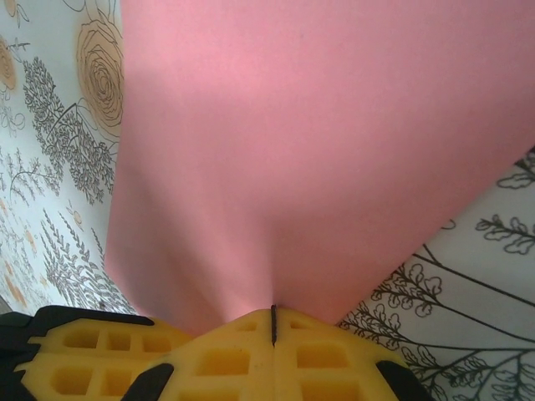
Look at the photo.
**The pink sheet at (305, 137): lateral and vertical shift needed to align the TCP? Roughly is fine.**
1 cm to the right and 5 cm up

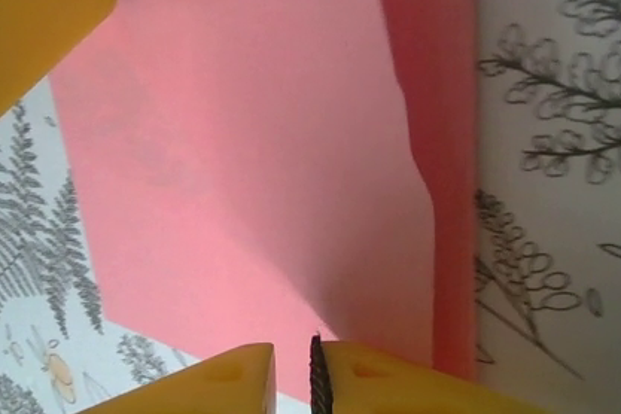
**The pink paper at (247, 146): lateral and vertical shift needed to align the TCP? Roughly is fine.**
1 cm to the left and 3 cm up

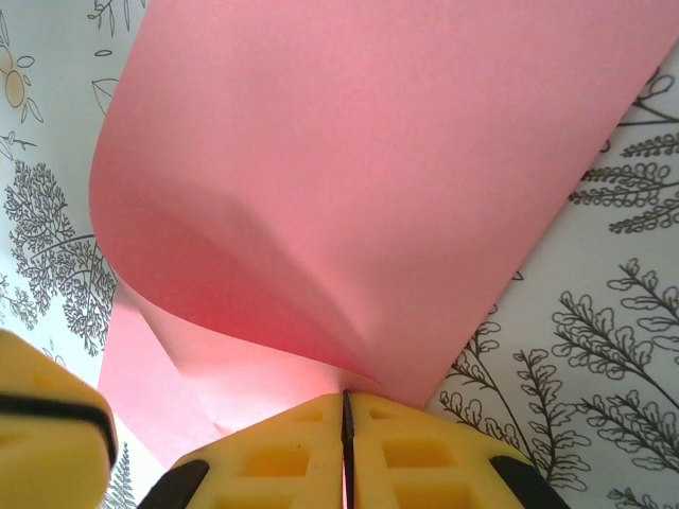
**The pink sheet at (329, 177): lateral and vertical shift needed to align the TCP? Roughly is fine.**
0 cm to the left and 5 cm up

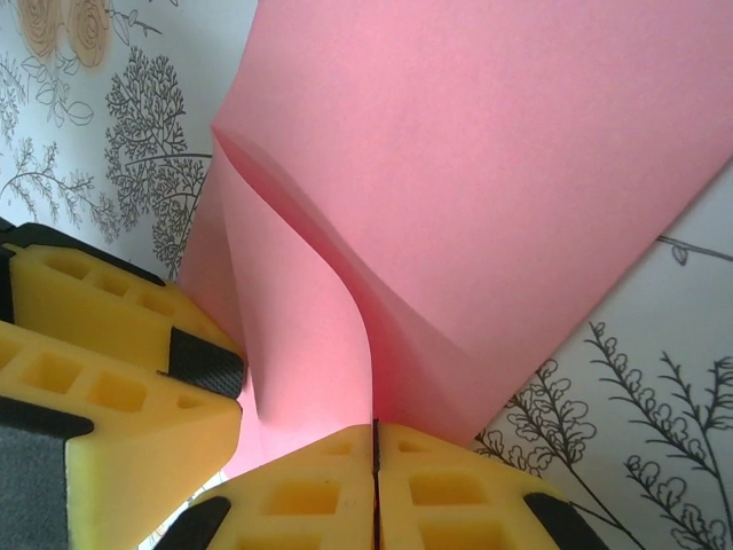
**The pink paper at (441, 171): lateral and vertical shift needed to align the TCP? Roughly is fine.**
1 cm to the right and 5 cm up

